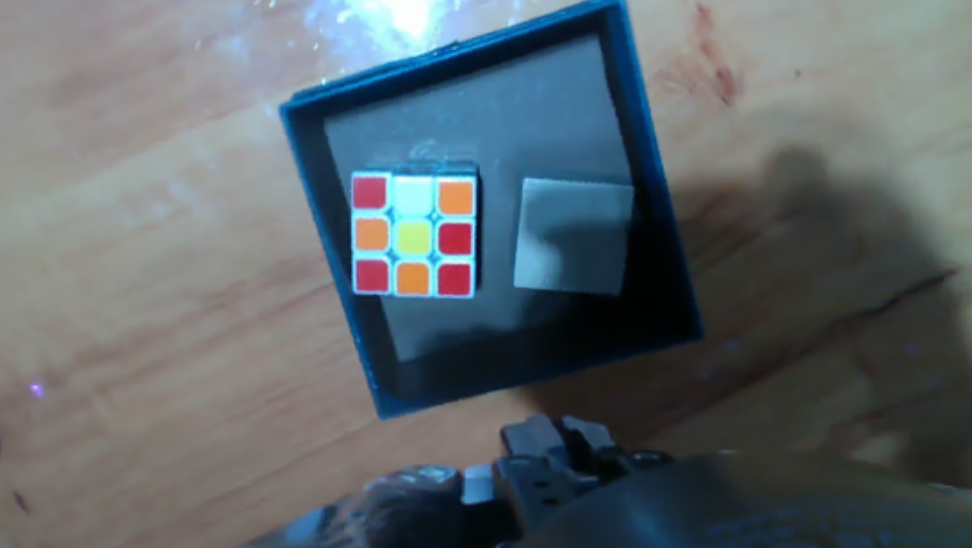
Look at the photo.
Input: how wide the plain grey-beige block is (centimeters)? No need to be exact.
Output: 5 cm
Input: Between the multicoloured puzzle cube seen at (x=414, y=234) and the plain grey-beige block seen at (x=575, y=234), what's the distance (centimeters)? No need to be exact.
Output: 7 cm
